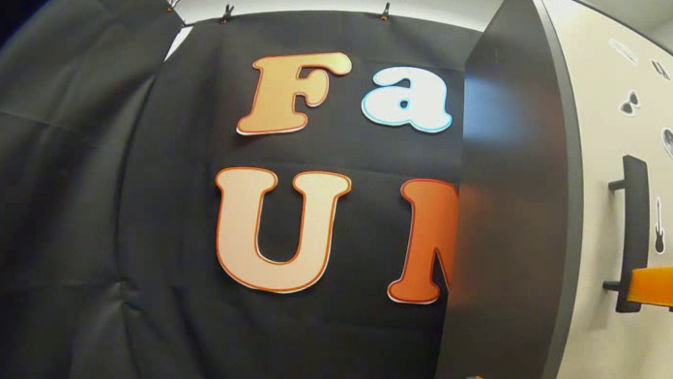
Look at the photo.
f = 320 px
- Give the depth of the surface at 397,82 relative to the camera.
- About 763 mm
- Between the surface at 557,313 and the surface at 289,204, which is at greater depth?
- The surface at 289,204
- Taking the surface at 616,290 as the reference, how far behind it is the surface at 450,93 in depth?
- About 588 mm
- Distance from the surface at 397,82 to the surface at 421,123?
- About 156 mm
